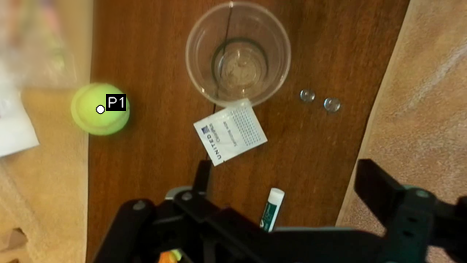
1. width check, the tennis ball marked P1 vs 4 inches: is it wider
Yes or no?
no
